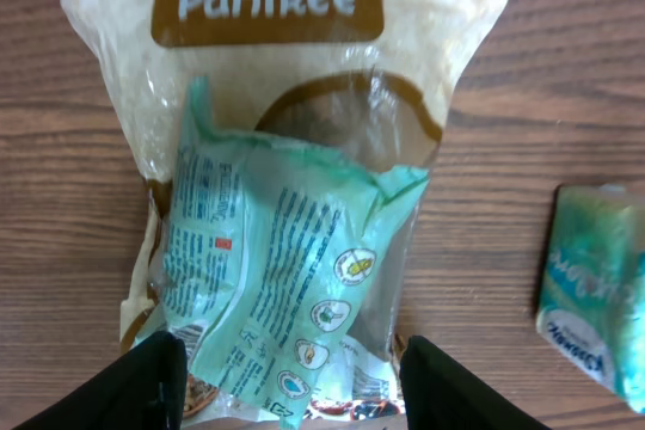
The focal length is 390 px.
**Question:** what sideways move puts the gripper in line with the snack bag at pixel (280,47)?
**Answer:** 0.2 cm left.

**Question:** How far is the fingertip position from the green packet at pixel (603,321)?
**Answer:** About 13.5 cm straight-line.

**Question:** Give the up/down error between the gripper's forward axis and the snack bag at pixel (280,47), measured in the wrist camera view.
**Answer:** Approximately 6.7 cm up.

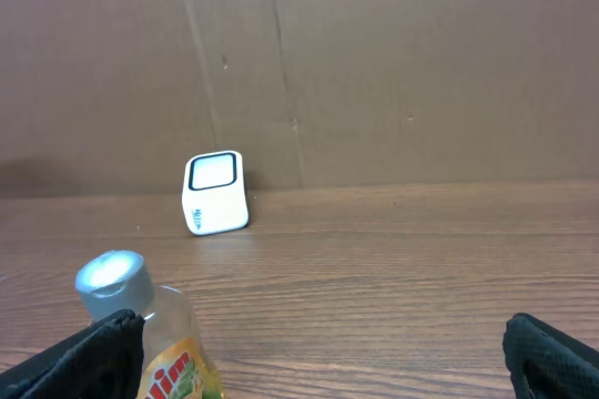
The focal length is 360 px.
**Question:** what sideways move puts the gripper in line with the bottle cap?
**Answer:** 11.2 cm left.

